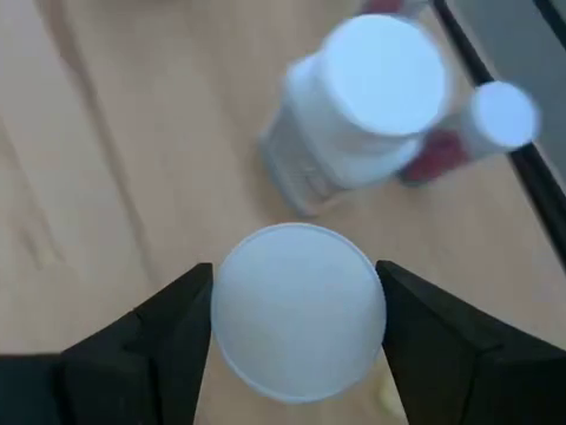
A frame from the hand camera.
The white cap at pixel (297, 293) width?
roughly 4.3 centimeters
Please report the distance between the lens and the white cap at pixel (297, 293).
roughly 9.3 centimeters
